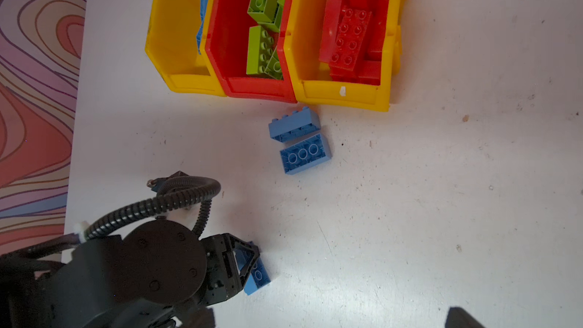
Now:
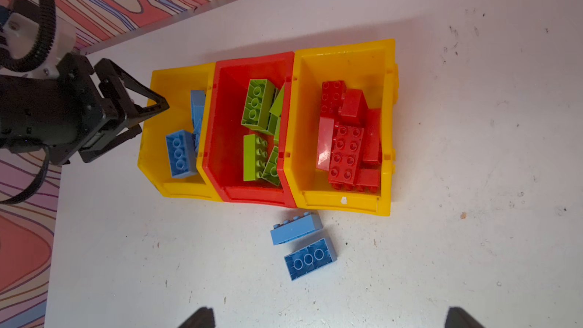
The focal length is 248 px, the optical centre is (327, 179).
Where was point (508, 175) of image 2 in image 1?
[522, 76]
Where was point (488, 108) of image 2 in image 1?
[513, 3]
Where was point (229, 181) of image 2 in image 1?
[232, 72]
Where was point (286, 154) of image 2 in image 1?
[287, 33]
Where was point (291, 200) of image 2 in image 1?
[290, 92]
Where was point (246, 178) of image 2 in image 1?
[249, 71]
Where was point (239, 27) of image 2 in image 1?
out of view
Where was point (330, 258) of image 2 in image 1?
[324, 154]
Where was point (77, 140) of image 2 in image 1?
moved
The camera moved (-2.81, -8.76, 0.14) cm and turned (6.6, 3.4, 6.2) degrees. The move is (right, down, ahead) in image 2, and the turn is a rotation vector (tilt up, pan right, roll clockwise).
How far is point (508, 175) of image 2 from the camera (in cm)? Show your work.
Match in image 1: (522, 76)
Lens distortion: small, but non-square pixels can throw off triangulation
Depth ≈ 28.6 cm
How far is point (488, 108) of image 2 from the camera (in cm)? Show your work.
Match in image 1: (513, 3)
Lens distortion: small, but non-square pixels can throw off triangulation
Depth ≈ 30.1 cm
